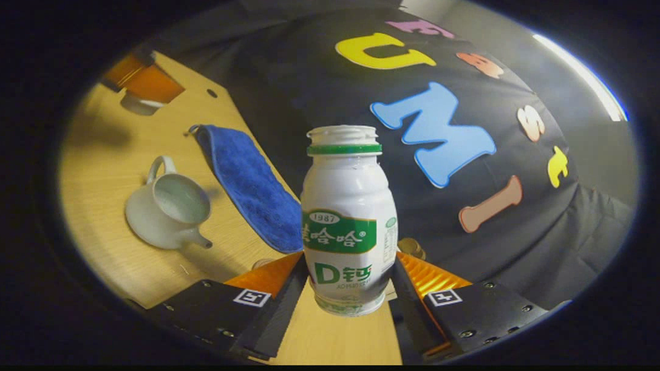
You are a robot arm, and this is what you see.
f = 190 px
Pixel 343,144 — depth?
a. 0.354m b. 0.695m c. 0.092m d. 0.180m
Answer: c.
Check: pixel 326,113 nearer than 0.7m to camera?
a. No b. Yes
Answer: b.
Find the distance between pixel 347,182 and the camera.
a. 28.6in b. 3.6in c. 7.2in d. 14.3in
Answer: b.
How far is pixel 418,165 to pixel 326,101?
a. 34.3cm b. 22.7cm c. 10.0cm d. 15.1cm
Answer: a.
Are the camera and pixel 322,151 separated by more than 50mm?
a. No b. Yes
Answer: b.
